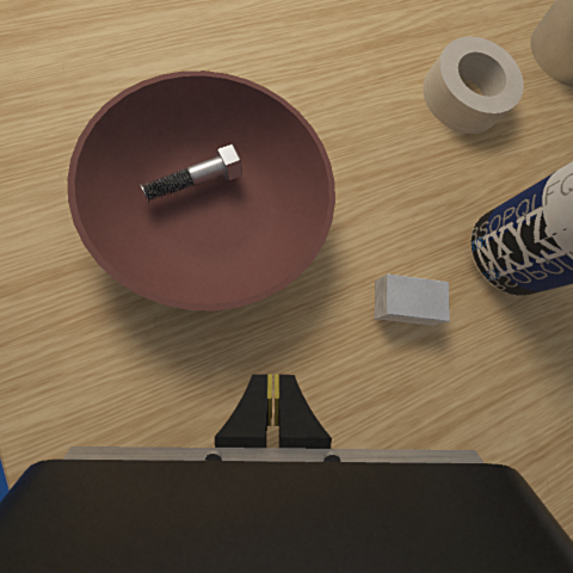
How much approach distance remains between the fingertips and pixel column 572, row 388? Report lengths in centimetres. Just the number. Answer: 4
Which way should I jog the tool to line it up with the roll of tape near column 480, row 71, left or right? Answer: right
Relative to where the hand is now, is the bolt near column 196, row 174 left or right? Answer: left
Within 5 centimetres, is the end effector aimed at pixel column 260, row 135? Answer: nope
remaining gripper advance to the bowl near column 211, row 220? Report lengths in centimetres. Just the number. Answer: 6
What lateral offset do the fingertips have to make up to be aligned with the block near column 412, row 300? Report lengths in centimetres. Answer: right 7
